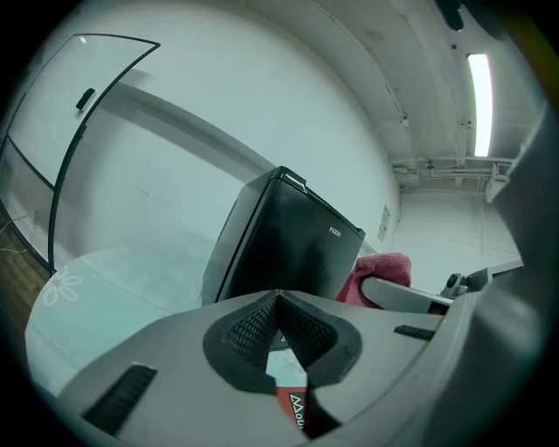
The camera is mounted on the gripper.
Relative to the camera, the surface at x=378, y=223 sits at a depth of 163 centimetres.
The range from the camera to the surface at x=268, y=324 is 8 centimetres.
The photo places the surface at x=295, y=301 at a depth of 8 centimetres.
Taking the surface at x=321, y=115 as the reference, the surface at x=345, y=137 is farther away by 17 centimetres.
